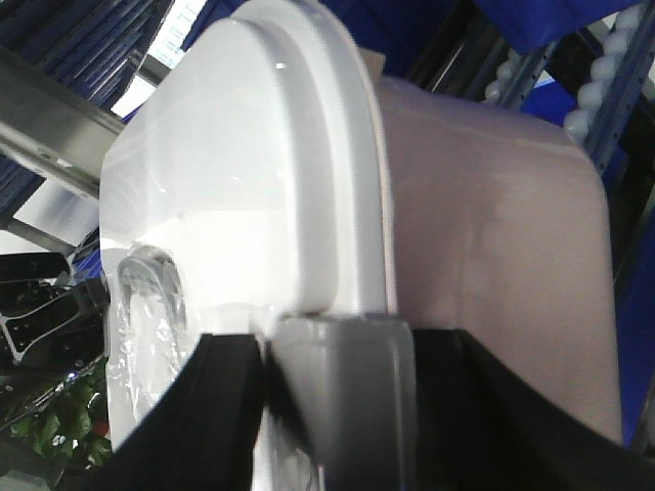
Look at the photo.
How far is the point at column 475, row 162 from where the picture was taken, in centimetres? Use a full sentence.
The point at column 475, row 162 is at a depth of 14.1 cm.
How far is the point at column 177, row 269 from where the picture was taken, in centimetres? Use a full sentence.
The point at column 177, row 269 is at a depth of 16.4 cm.
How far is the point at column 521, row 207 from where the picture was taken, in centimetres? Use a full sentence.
The point at column 521, row 207 is at a depth of 14.5 cm.
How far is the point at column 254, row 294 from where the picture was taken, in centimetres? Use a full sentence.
The point at column 254, row 294 is at a depth of 12.0 cm.
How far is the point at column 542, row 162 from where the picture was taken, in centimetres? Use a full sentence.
The point at column 542, row 162 is at a depth of 15.2 cm.
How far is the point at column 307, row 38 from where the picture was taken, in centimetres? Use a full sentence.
The point at column 307, row 38 is at a depth of 11.3 cm.
